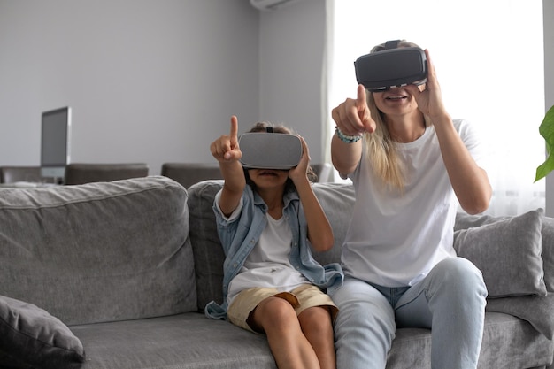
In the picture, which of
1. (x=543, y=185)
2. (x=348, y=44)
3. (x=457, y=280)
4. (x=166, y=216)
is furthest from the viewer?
(x=348, y=44)

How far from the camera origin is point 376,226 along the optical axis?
1675 millimetres

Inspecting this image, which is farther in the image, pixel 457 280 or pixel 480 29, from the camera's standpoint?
pixel 480 29

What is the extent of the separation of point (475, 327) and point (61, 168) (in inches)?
127

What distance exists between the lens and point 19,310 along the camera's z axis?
4.06 ft

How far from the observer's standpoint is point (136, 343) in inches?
56.4

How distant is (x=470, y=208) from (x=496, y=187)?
2.42m

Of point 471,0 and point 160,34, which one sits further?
point 160,34

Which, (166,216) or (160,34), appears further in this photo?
(160,34)

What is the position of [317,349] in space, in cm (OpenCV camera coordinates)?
(9, 35, 144)

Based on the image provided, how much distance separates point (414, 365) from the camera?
1548 millimetres

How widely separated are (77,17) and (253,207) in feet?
13.7

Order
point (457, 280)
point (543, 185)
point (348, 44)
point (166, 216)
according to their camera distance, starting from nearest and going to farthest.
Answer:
point (457, 280), point (166, 216), point (543, 185), point (348, 44)

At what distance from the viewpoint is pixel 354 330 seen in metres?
1.43

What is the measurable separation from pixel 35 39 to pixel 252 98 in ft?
6.54

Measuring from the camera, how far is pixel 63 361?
1.26m

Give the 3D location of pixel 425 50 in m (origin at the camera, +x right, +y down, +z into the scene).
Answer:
(0.33, -0.29, 1.48)

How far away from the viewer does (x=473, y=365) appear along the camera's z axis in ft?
4.51

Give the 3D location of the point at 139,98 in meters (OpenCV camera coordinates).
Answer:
(-1.17, -0.73, 5.70)

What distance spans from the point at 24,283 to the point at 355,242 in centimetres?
82

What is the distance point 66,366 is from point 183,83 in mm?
4828

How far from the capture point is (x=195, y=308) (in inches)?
73.4

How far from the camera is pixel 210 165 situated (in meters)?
3.40
